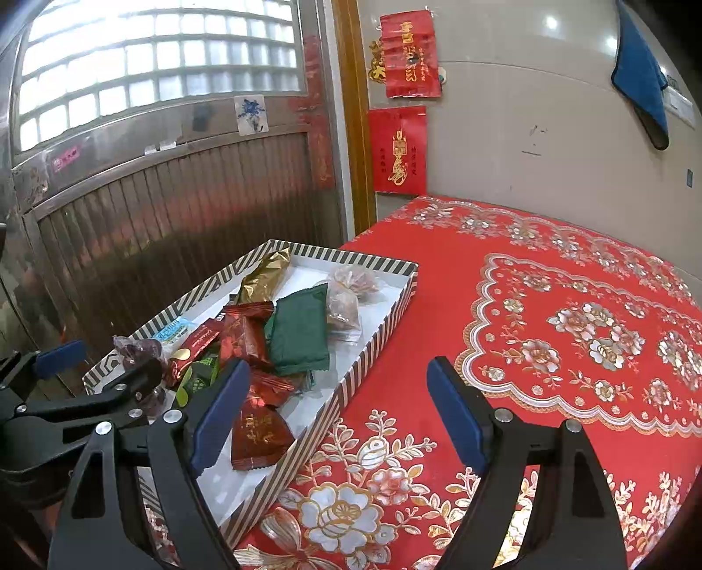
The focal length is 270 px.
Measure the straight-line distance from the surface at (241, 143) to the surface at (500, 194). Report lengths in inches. Roughly 24.6 in
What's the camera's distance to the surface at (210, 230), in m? Roughly 0.458 m
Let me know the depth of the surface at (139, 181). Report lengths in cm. Roughly 31.7 cm
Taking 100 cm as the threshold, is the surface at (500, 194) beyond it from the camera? No
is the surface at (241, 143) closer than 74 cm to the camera Yes
